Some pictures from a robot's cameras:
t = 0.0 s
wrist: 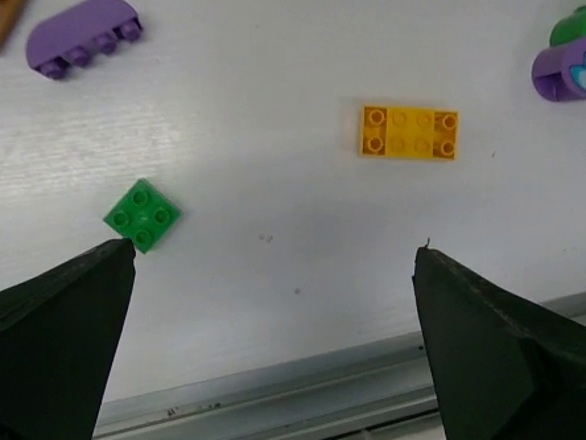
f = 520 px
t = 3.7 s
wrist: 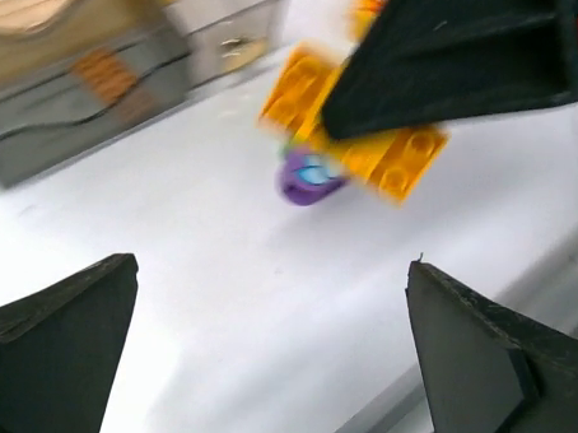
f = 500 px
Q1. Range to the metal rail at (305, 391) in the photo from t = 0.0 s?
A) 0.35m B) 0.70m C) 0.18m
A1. A

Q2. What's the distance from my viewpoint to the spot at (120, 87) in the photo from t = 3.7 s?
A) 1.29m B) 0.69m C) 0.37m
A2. C

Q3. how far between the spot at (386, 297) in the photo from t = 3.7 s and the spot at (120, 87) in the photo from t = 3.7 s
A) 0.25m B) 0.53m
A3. A

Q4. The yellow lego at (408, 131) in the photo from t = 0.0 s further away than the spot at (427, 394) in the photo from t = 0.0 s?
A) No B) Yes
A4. A

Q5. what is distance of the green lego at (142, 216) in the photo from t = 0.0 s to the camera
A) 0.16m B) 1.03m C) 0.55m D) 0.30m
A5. D

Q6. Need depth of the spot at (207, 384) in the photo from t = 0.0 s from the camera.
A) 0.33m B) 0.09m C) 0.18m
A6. A

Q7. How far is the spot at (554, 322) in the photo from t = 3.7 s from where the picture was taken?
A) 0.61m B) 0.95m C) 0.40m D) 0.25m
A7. C

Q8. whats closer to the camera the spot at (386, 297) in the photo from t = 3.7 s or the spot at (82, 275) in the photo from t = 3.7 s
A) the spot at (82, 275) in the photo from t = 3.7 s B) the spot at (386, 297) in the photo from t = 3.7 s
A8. A

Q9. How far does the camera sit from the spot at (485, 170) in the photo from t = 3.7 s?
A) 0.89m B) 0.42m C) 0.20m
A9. B

